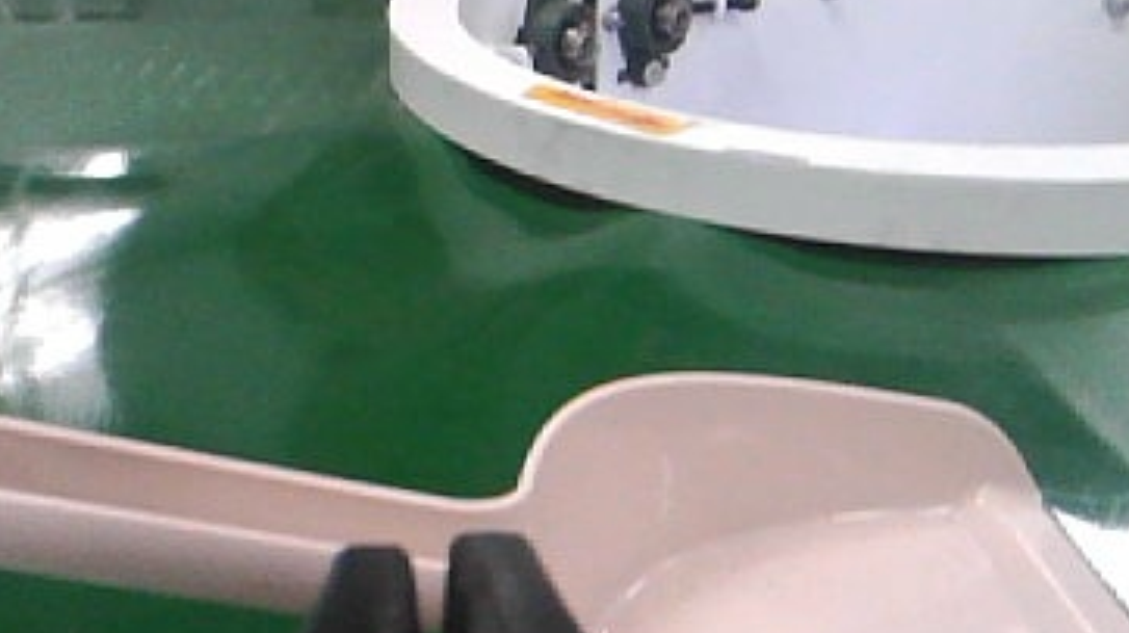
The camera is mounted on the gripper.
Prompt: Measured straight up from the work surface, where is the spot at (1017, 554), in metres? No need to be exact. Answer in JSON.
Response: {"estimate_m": 0.00}

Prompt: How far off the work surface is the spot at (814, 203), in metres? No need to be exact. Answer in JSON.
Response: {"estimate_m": 0.02}

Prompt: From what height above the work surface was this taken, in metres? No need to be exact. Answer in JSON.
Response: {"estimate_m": 0.24}

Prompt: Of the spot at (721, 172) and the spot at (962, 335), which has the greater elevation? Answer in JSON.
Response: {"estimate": "spot at (721, 172)"}

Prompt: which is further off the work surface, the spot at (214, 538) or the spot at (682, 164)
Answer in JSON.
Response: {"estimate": "spot at (214, 538)"}

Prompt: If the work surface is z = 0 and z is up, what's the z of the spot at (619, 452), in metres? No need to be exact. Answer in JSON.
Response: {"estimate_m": 0.04}

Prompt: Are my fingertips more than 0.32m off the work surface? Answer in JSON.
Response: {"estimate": false}

